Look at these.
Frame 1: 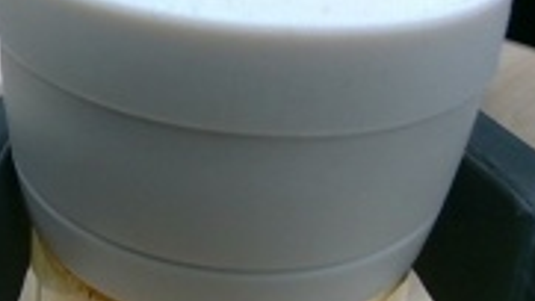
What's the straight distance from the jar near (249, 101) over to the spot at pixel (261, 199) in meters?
About 0.011 meters
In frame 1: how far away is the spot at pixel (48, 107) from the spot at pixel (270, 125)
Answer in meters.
About 0.023 meters
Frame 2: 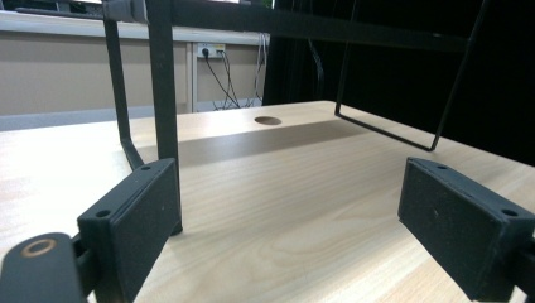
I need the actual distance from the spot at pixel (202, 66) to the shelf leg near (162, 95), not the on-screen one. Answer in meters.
About 1.413 meters
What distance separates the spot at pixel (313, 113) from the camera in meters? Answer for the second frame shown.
About 0.666 meters
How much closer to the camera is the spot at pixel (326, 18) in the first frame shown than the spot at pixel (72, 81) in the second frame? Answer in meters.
1.096 meters
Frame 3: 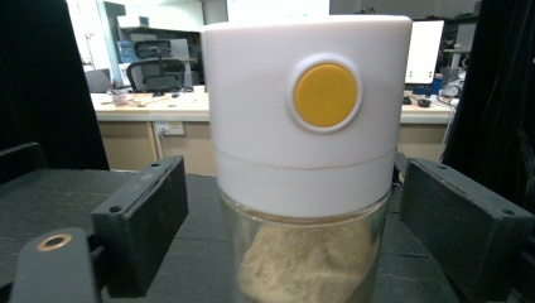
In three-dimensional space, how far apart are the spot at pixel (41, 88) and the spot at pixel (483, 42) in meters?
About 1.706 meters
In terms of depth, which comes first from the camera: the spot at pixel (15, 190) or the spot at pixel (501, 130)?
The spot at pixel (15, 190)
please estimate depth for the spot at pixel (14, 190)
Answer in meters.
About 0.271 meters
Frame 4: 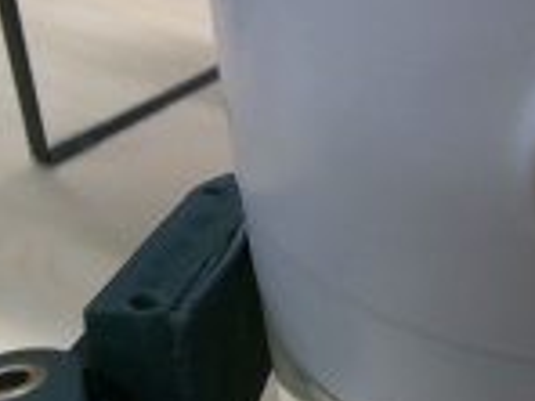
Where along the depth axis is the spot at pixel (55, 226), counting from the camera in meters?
About 0.337 meters
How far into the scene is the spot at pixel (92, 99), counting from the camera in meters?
About 0.431 meters
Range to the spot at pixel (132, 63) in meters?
About 0.470 meters
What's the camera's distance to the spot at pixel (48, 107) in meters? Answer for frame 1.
About 0.063 meters
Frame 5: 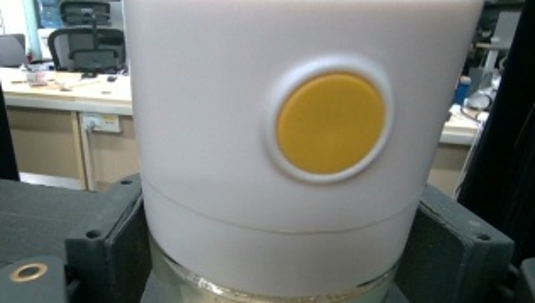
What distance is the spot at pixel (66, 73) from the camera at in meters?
About 1.822 meters
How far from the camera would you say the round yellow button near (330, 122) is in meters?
About 0.051 meters
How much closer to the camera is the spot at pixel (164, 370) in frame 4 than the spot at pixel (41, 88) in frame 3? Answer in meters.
0.979 meters
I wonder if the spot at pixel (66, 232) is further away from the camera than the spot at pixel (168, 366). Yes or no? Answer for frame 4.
Yes
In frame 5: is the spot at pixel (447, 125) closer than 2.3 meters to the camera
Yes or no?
Yes
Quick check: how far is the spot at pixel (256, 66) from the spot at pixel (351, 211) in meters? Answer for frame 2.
About 1.542 meters
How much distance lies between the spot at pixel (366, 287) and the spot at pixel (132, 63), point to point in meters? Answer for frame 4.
About 0.425 meters
